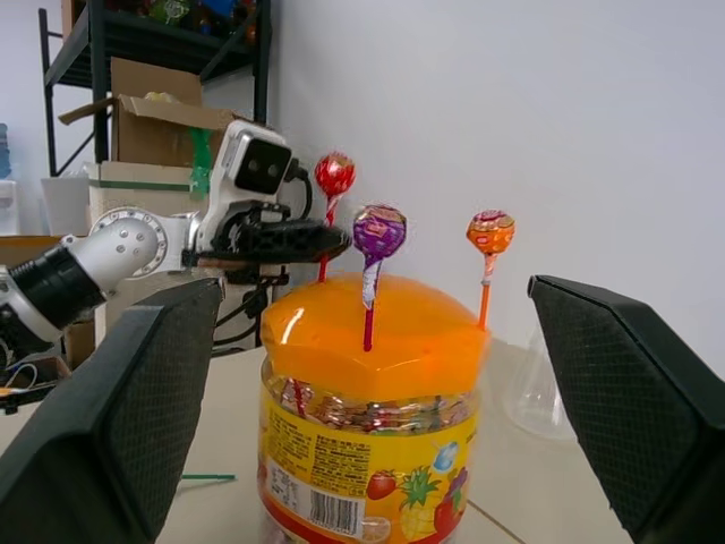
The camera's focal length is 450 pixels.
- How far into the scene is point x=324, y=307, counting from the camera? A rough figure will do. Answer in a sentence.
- The z-distance from the camera to point x=324, y=307 is 249 millimeters.
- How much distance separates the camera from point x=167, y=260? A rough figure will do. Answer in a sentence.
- The camera is separated from point x=167, y=260 by 349 millimeters.
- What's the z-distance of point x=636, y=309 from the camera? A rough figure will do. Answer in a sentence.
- By my estimate, point x=636, y=309 is 73 millimeters from the camera.
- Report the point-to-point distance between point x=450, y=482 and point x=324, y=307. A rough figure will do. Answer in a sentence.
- The real-world distance between point x=450, y=482 and point x=324, y=307 is approximately 119 millimeters.
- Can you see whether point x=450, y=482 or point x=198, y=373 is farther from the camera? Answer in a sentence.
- Between point x=450, y=482 and point x=198, y=373, the greater distance from the camera belongs to point x=450, y=482.
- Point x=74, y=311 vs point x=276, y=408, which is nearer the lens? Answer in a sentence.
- Of point x=74, y=311 and point x=276, y=408, the lower depth value goes to point x=276, y=408.
